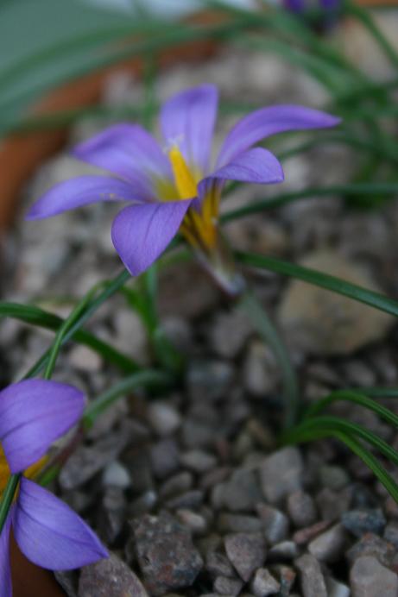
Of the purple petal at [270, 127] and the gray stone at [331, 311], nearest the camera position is the purple petal.
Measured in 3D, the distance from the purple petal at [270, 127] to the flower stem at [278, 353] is 3.6 centimetres.
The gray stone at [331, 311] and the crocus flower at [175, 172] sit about 3.7 centimetres from each other.
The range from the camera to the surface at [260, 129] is 14.2 centimetres.
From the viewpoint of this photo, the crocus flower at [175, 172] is 15.2 centimetres away.
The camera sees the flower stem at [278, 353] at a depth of 16.1 centimetres.
